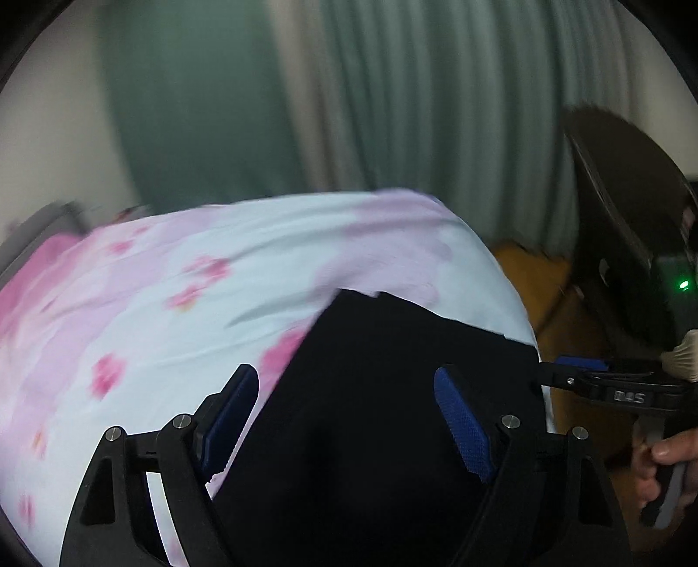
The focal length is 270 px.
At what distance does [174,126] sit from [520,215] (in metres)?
1.969

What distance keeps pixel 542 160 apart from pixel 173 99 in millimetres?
1951

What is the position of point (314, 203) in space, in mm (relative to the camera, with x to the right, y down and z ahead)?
(-47, -140, 386)

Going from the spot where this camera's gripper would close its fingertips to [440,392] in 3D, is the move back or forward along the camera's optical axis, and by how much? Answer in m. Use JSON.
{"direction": "back", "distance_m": 0.024}

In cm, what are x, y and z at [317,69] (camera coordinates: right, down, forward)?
(-12.3, -98.1, 85.0)

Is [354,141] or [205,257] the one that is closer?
[205,257]

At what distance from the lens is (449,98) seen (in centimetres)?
84.3

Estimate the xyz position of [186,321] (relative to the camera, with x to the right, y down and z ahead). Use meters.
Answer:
(-0.174, 0.028, 0.256)

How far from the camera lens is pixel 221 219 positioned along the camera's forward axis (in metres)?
0.405

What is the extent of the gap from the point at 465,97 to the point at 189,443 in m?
1.280

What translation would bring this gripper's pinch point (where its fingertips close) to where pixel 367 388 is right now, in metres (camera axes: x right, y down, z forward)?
(0.016, 0.034, 0.062)

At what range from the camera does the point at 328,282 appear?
0.285 m

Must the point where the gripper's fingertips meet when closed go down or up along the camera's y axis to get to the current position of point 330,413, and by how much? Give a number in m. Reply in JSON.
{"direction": "down", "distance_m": 0.048}

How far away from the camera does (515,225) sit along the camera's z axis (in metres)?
1.131

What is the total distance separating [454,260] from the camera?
31.1 cm

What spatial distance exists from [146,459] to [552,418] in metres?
0.288

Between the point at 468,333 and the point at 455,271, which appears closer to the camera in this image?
the point at 468,333

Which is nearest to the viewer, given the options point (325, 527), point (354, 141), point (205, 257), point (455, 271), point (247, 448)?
point (325, 527)

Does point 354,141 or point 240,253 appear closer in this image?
point 240,253

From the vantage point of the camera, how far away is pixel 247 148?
3.896 ft

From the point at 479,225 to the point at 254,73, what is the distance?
133.6cm

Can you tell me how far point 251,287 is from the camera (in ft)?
0.923

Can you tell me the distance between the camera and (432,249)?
1.048 ft

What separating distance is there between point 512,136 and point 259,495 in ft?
4.421

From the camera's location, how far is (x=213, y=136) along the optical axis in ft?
3.773

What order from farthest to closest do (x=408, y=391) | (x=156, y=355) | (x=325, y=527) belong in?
1. (x=156, y=355)
2. (x=408, y=391)
3. (x=325, y=527)

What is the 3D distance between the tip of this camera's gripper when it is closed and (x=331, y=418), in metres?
0.069
